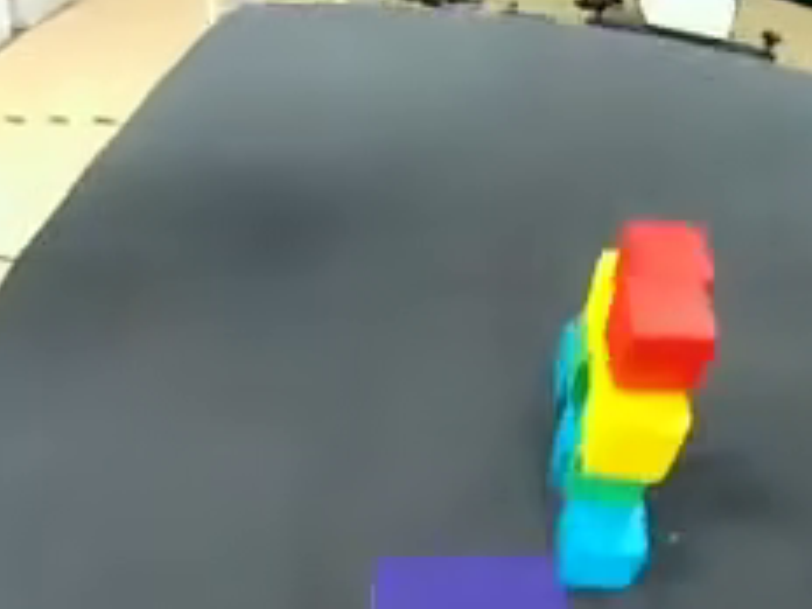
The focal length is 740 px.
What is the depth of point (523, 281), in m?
0.422
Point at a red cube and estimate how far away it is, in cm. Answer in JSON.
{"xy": [659, 313], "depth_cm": 23.9}
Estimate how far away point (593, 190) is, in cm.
49.2
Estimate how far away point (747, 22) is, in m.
2.952
